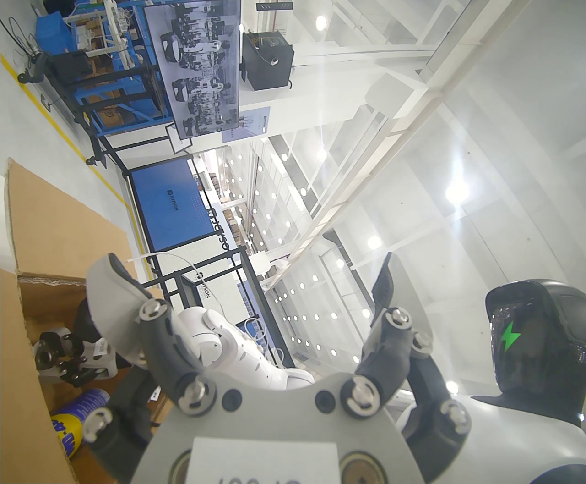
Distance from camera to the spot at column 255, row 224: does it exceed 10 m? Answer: no
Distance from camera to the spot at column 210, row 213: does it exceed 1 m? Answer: yes
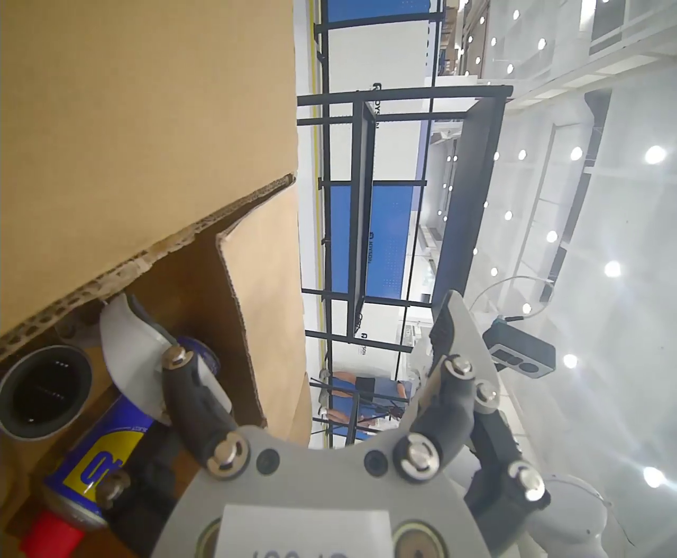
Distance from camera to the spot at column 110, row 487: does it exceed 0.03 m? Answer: yes
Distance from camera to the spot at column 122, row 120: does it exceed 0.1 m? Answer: no
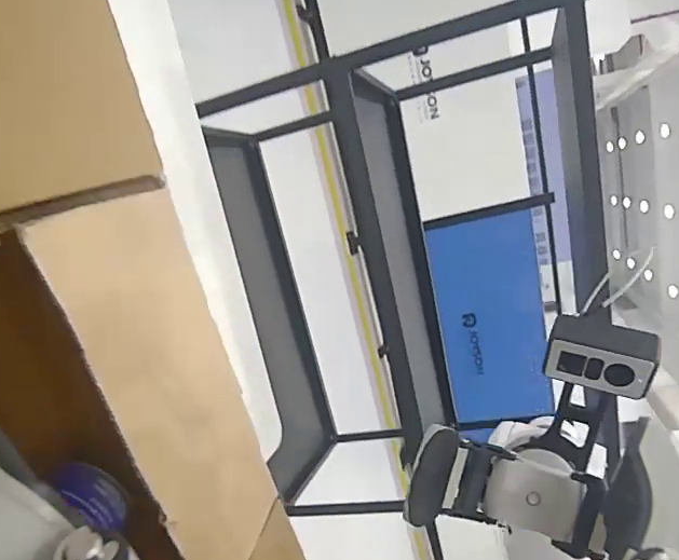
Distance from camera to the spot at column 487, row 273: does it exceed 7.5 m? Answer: no
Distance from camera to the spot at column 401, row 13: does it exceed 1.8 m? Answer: yes
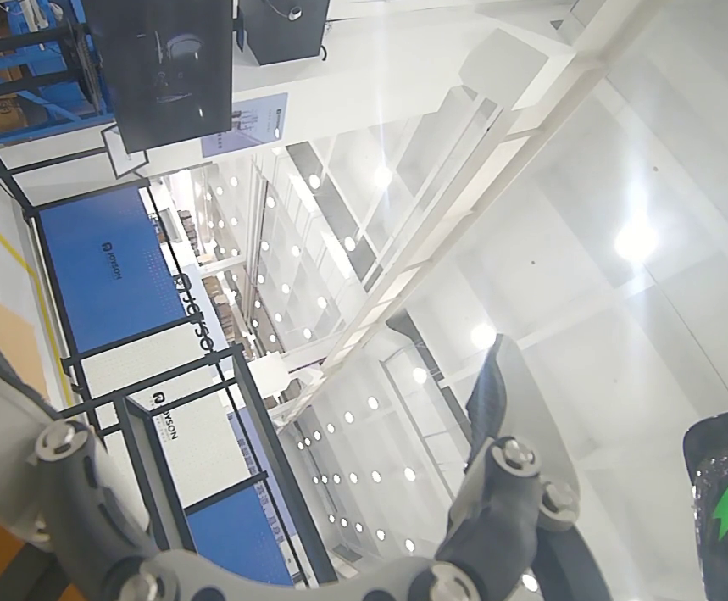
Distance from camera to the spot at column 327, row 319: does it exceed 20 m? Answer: no
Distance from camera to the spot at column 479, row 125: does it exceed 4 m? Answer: yes
